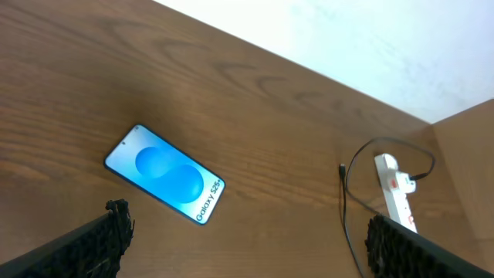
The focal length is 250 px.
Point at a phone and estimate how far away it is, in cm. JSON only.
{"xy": [144, 159], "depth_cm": 33.5}
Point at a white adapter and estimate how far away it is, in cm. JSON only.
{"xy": [398, 186], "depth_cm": 57.1}
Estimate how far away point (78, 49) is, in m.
0.348
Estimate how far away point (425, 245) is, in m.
0.069
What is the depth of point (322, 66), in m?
0.634
